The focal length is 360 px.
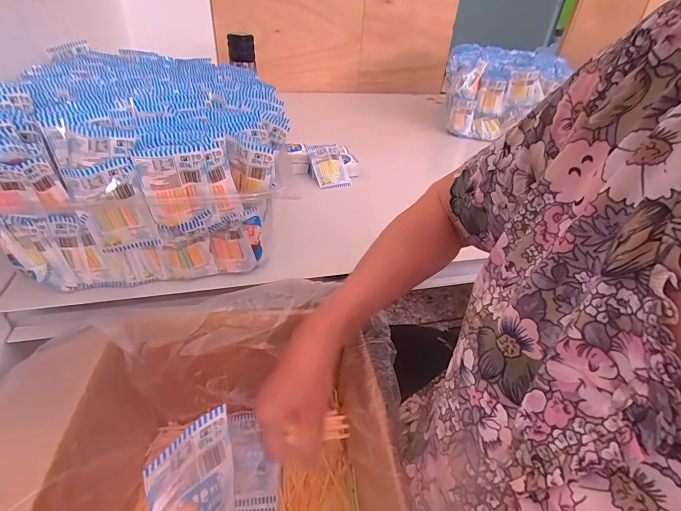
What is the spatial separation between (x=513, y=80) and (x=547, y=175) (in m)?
0.835

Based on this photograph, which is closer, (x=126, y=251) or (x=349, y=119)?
(x=126, y=251)

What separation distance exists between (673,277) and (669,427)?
5.9 centimetres

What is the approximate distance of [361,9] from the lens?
1373mm

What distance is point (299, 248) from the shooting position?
1028 mm

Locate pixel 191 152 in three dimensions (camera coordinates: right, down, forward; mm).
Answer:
(-148, -102, 359)

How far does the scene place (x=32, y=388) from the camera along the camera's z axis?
339 mm

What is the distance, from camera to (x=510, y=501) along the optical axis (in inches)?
8.12

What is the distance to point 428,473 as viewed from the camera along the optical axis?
27.6 centimetres

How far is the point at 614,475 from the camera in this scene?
16.3cm

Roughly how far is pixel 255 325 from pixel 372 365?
138mm

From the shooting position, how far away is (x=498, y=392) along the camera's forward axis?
0.745 feet

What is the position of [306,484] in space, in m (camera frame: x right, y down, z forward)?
(-0.041, 0.274, 0.434)

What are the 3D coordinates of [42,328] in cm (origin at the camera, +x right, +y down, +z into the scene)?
(-37.2, 9.1, 45.3)

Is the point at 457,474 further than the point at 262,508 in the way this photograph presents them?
No

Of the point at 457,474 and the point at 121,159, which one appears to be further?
the point at 121,159

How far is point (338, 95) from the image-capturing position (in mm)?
1503

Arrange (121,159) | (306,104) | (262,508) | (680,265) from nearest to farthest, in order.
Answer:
1. (680,265)
2. (121,159)
3. (262,508)
4. (306,104)

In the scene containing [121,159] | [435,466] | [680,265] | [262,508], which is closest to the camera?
[680,265]

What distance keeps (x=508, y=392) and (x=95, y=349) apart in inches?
14.55

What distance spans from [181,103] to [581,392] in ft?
1.488

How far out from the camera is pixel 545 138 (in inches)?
10.31

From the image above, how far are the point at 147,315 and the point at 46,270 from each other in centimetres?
13.3
